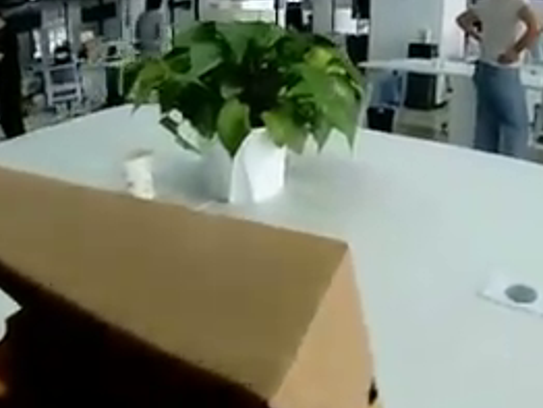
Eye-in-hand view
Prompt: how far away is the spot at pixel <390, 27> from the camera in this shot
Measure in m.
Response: Roughly 5.208 metres

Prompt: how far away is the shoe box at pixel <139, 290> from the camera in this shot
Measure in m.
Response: Roughly 0.101 metres

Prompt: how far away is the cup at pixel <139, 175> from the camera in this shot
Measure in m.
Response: Roughly 0.728 metres

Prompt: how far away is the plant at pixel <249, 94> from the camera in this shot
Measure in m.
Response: Roughly 0.614 metres

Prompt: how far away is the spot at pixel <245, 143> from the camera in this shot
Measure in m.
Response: Roughly 0.667 metres

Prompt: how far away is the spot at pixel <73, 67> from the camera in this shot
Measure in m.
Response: Roughly 5.125 metres

